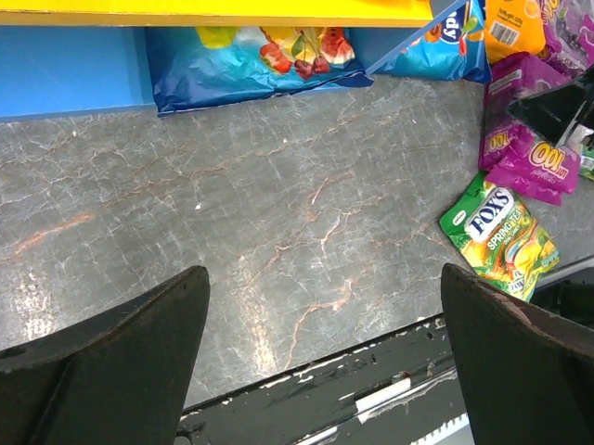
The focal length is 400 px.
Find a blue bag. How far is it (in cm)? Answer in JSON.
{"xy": [219, 65], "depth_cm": 31.9}
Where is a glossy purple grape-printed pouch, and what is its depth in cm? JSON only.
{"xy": [522, 74], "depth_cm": 48.3}
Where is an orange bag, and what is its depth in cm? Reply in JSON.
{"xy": [514, 20], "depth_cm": 47.6}
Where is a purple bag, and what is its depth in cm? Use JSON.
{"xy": [580, 37], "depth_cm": 57.2}
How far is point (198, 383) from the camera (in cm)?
32.9
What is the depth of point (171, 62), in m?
0.305
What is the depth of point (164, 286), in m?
0.117
